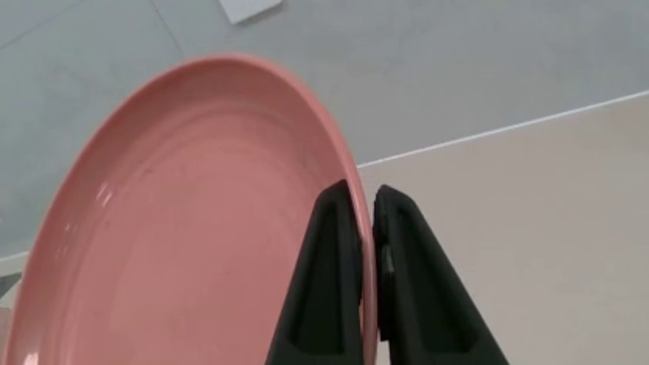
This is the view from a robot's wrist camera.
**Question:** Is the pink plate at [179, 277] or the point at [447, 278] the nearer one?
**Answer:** the point at [447, 278]

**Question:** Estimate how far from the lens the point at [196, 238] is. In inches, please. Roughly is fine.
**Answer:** 7 inches

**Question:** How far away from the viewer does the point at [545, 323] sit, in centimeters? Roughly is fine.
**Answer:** 41 centimeters

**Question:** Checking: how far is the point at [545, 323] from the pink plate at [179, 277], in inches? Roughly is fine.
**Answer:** 13 inches

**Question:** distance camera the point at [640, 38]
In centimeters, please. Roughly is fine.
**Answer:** 60 centimeters

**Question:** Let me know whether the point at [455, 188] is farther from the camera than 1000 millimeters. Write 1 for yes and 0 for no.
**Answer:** 0

